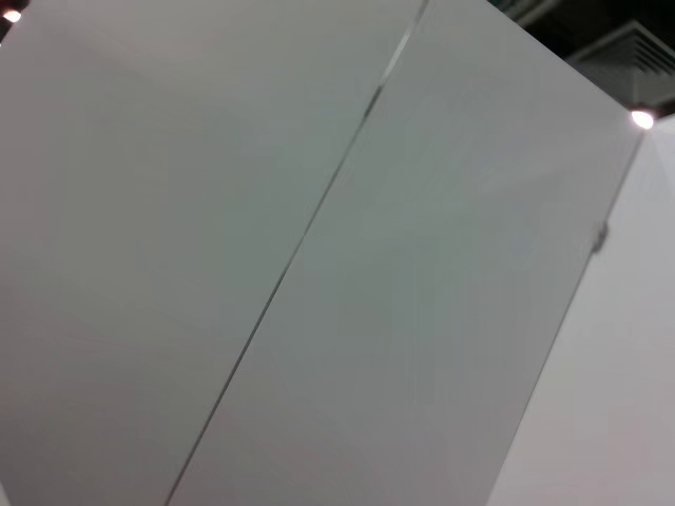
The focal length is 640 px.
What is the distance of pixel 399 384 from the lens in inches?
33.91

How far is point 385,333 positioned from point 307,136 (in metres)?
0.279

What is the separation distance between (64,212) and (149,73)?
187 millimetres

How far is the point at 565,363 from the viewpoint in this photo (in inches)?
36.30

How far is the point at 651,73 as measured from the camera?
10.130ft

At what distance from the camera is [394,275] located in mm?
860

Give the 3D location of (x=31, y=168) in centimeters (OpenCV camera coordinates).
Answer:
(-34.2, -9.4, 70.3)

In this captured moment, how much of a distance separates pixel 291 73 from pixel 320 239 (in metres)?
0.213

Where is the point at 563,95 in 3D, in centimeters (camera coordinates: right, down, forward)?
(32.7, -23.8, 96.1)

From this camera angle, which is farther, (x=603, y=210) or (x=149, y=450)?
(x=603, y=210)

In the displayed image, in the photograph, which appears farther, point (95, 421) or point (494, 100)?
point (494, 100)

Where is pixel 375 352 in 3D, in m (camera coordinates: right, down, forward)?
(0.042, 0.131, 0.849)

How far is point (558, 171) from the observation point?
3.146 ft

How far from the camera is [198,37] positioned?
76.7 cm

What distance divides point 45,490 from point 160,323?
0.216 metres

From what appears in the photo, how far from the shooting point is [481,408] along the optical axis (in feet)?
2.980

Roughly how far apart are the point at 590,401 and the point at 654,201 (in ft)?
1.015

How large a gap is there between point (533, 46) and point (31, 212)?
71.0 centimetres

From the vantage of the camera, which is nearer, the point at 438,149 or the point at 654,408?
the point at 654,408

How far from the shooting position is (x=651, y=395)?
0.772 metres

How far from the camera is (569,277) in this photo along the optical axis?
0.969 metres
